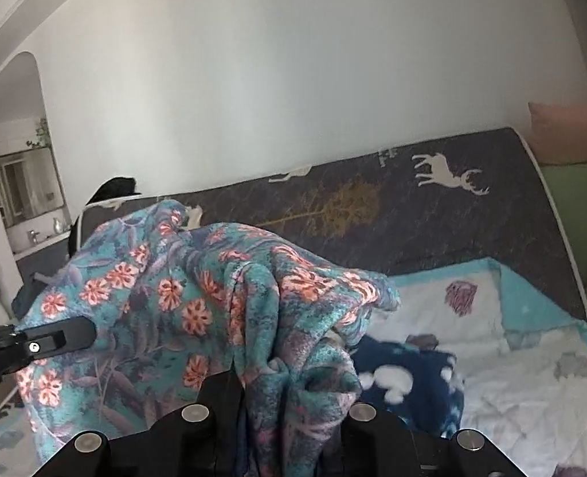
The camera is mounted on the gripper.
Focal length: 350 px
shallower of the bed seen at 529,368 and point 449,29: The bed seen at 529,368
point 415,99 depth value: 47.0 in
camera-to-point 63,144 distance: 65.4 in
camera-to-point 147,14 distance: 52.9 in
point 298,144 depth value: 53.1 in
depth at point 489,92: 43.6 in
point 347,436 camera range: 3.0 in
